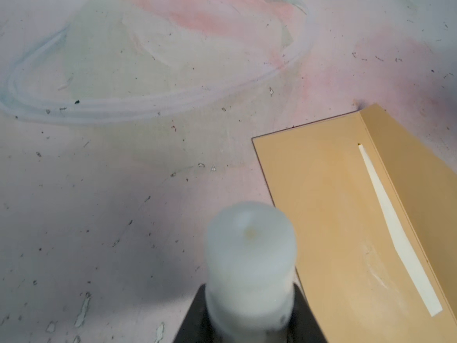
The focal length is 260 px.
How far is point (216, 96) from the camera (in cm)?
22.0
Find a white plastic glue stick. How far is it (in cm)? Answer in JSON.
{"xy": [250, 232], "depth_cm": 6.5}
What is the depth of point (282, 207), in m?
0.199
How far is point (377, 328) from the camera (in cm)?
18.6
